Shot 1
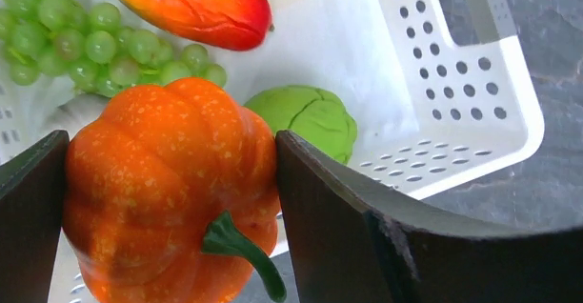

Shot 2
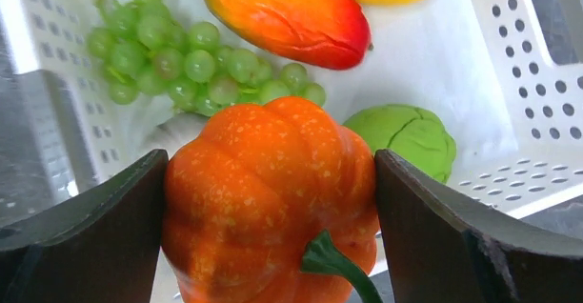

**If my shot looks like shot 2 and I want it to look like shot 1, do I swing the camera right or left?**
right

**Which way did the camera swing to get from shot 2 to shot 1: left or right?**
right

